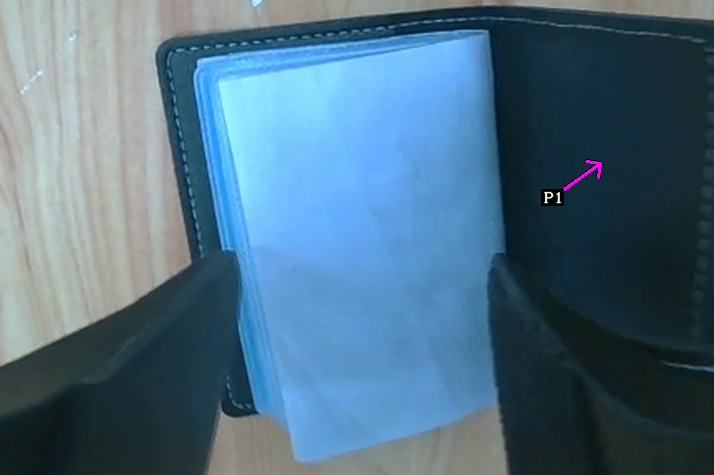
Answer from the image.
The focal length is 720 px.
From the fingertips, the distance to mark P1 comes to 5 cm.
